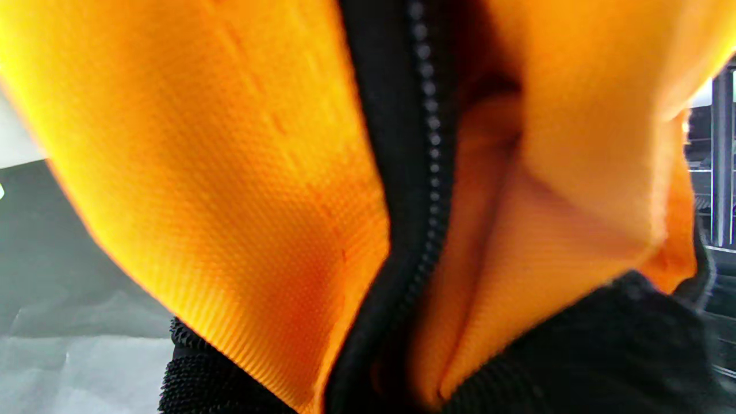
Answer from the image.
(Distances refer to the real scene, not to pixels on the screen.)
distance from the spot at pixel (x=15, y=210) to the spot at pixel (x=34, y=244) is roughly 0.051 m
Looking through the camera, the spot at pixel (x=31, y=211) is about 0.430 m away.
The range from the camera to the spot at pixel (x=141, y=303) is 0.486 m.
The estimated distance from the spot at pixel (x=141, y=303) to the spot at pixel (x=142, y=330) is 0.042 m.
Going straight from the spot at pixel (x=45, y=246) to the spot at pixel (x=21, y=306) covers 0.082 m.
The spot at pixel (x=21, y=306) is at a depth of 0.406 m.
The spot at pixel (x=142, y=330) has a depth from the camera of 0.484 m.
The camera is separated from the spot at pixel (x=34, y=244) by 0.425 m.
